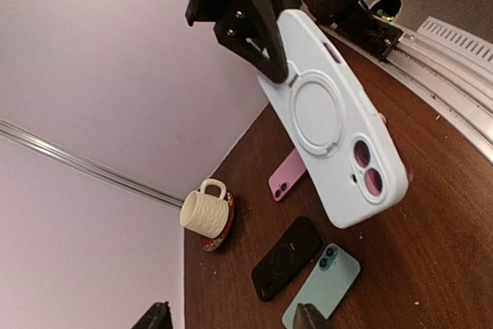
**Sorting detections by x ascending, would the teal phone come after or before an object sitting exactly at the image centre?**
After.

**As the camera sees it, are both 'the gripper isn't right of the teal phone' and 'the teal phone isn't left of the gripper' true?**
Yes.

